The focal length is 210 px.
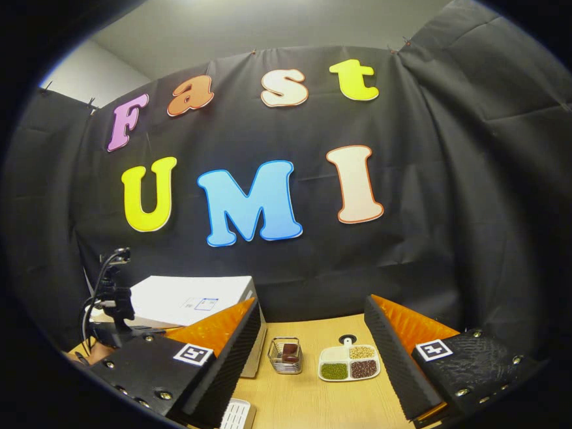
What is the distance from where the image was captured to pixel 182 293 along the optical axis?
1.656 ft

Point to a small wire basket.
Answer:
(285, 355)

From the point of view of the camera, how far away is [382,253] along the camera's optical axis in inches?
27.23

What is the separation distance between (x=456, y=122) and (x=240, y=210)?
0.874 meters

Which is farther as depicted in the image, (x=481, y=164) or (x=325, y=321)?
(x=325, y=321)

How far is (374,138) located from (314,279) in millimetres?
638

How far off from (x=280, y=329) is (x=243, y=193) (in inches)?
21.95

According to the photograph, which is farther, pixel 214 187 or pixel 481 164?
pixel 214 187

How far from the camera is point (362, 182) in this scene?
2.311ft

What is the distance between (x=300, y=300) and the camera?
2.341ft

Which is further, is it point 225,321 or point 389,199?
point 389,199

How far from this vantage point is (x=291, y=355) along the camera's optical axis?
1.346 ft

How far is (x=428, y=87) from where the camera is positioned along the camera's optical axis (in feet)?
1.820

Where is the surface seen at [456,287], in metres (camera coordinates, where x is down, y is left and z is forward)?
(0.334, -0.653, 0.560)

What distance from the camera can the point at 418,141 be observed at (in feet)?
2.131

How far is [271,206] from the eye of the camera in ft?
2.378

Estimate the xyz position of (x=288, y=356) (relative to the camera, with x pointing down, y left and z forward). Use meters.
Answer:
(0.398, 0.007, 0.405)

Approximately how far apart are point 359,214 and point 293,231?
0.243m
